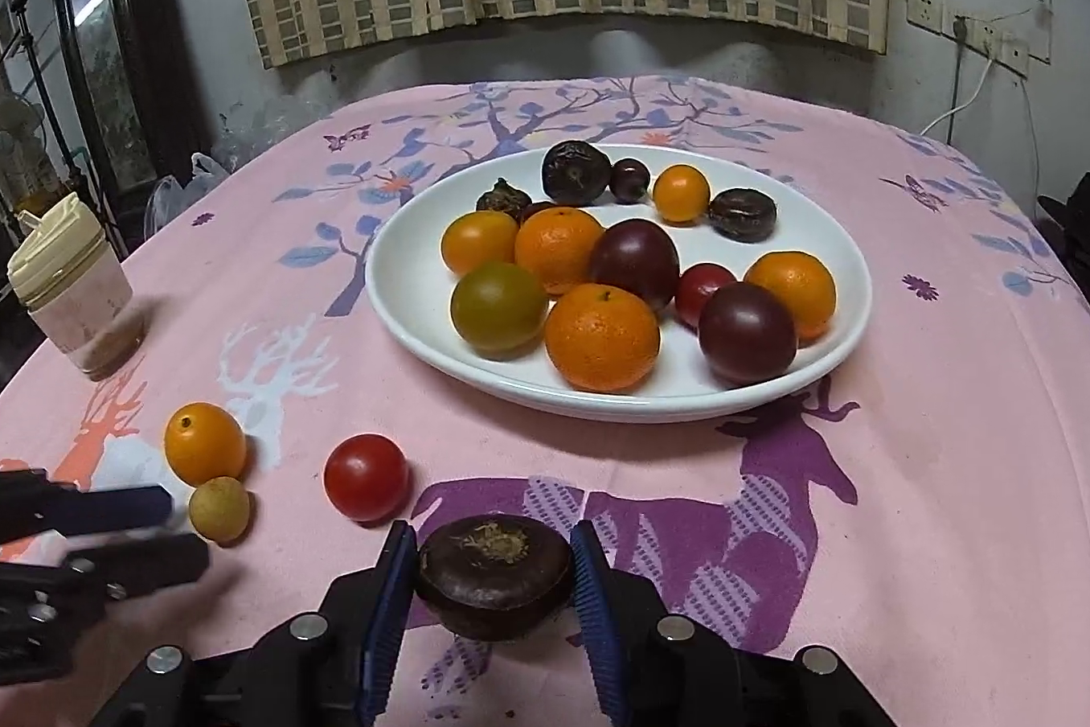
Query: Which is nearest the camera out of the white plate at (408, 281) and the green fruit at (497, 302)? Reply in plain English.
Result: The green fruit, by the look of it.
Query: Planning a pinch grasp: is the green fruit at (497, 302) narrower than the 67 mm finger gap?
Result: Yes.
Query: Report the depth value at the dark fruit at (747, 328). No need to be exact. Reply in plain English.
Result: I'd say 156 mm.
